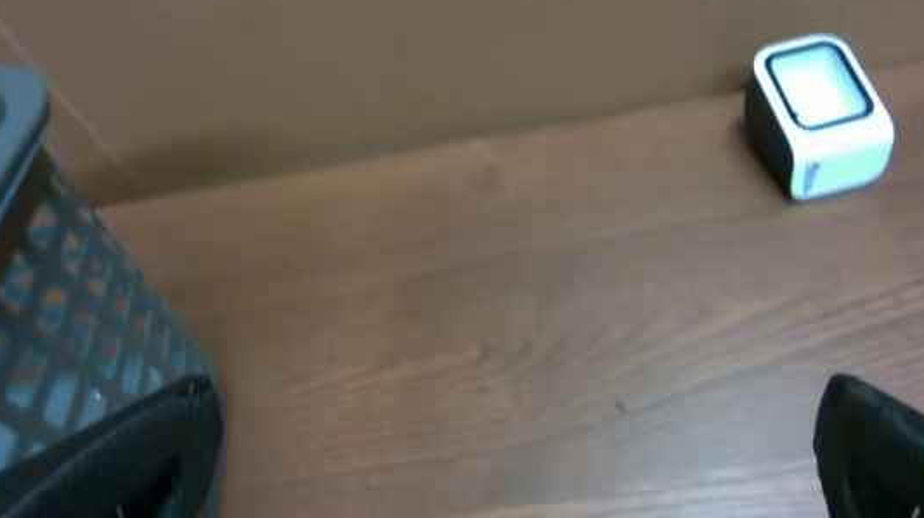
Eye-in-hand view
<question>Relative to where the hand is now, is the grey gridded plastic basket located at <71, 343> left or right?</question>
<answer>left</answer>
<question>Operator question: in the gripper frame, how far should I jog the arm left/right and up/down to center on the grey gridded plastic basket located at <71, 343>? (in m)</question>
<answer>left by 0.218 and down by 0.112</answer>
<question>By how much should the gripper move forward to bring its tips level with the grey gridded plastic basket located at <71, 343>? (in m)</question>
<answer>0.149</answer>
